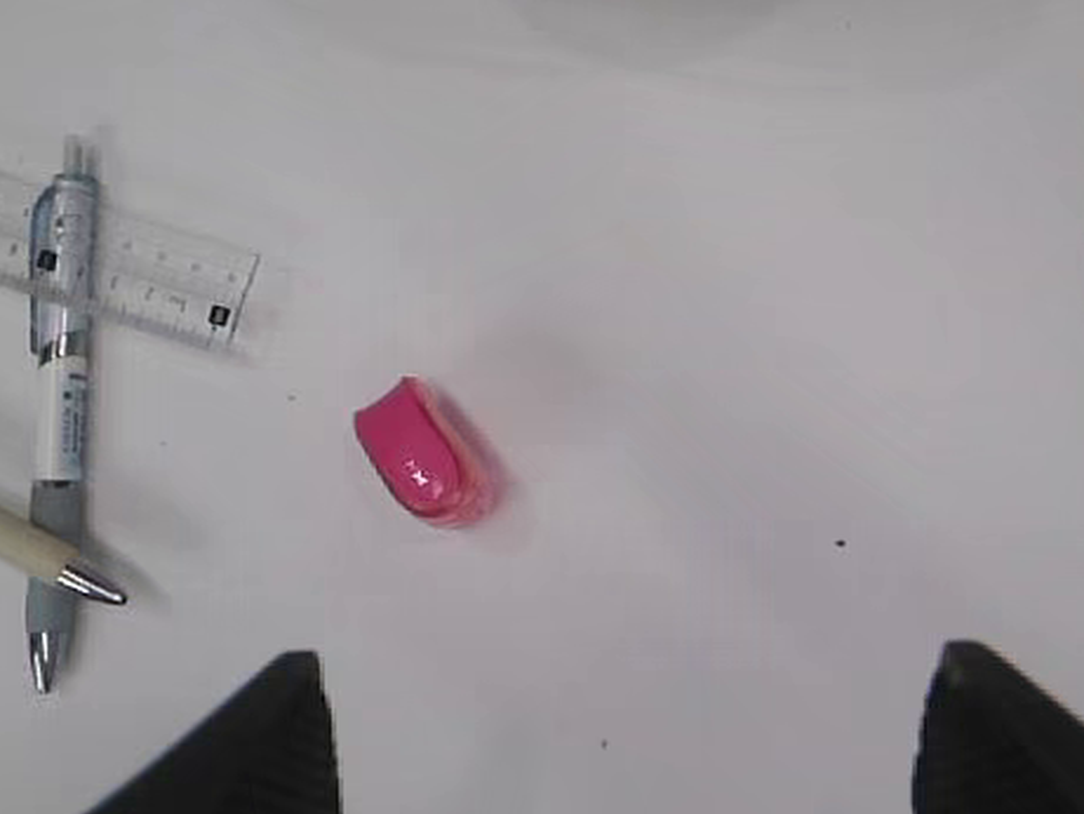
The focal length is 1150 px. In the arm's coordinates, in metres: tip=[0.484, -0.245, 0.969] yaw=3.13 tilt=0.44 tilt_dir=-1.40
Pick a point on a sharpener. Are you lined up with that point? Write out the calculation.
Sharpener: pixel (426, 455)
Going straight down, the gripper lands at: (665, 536)
Error right in the picture ~ -0.056 m
Error up in the picture ~ 0.022 m
Picture right, in the arm's axes = (cos(yaw), sin(yaw)) = (cos(3.13), sin(3.13)) = (-1.000, 0.012)
Picture up, in the arm's axes = (-sin(yaw), cos(yaw)) = (-0.012, -1.000)
Move = error right * picture right + error up * picture up = -0.056 * (-1.000, 0.012) + 0.022 * (-0.012, -1.000) = (0.056, -0.023) m
Target = tip + move = (0.484, -0.245) + (0.056, -0.023) = (0.540, -0.268) m
Distance to move = sqrt(0.056**2 + (-0.023)**2) = 0.061 m
Lined up (within 0.02 m)? 0.061 >= 0.02, so no
